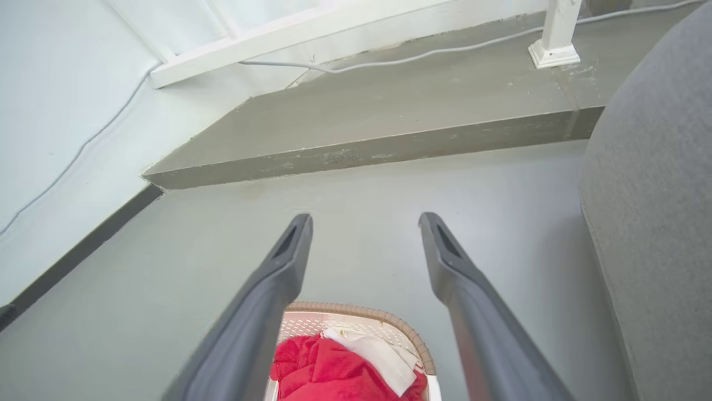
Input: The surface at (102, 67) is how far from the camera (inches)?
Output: 22.3 inches.
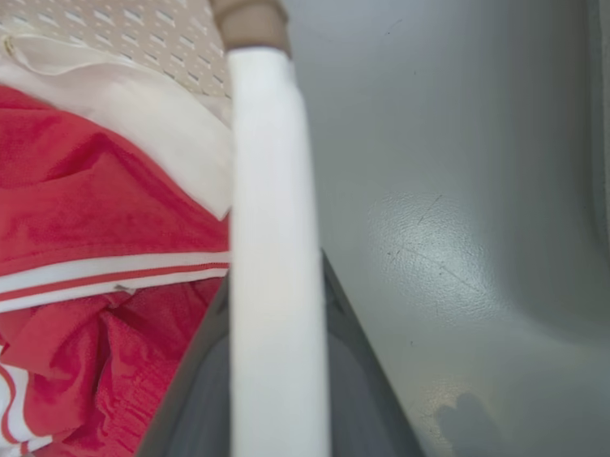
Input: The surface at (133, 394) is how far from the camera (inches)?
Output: 5.6 inches.
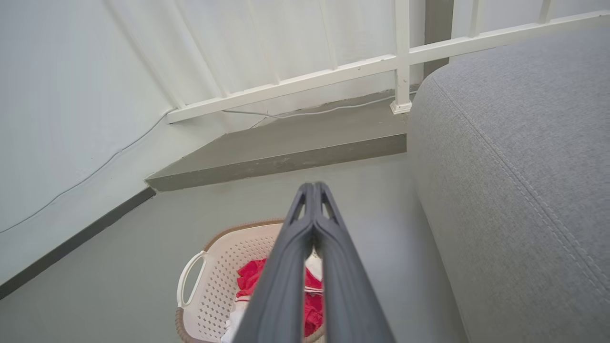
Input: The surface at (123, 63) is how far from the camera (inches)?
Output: 29.4 inches.
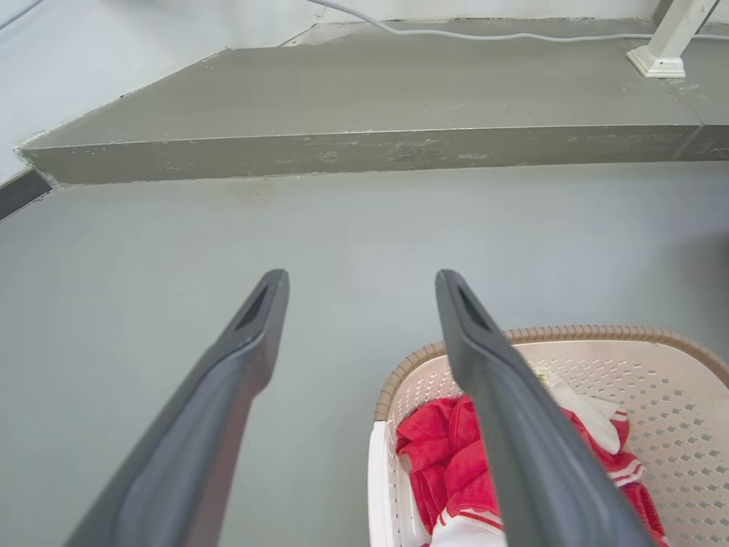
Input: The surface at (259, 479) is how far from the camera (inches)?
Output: 14.7 inches.
